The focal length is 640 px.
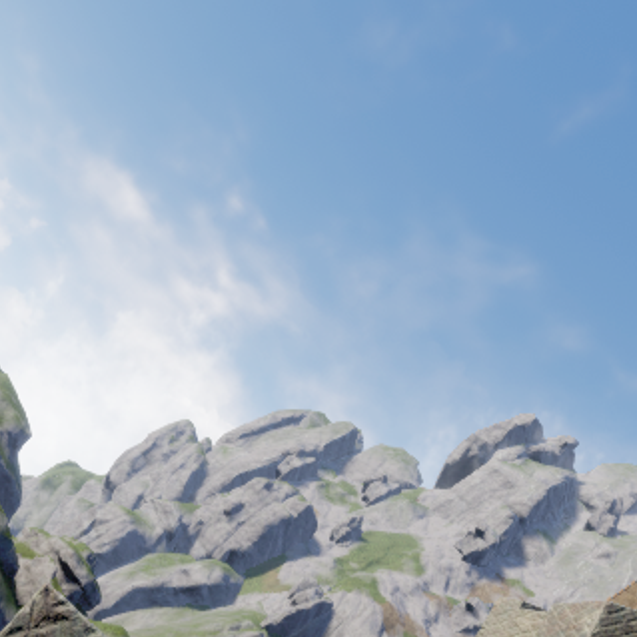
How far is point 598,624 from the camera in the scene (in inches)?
416

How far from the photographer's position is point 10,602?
51.9 meters

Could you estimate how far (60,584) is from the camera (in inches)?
2443

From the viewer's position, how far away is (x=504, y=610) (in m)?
13.4

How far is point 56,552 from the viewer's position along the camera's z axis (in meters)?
63.6
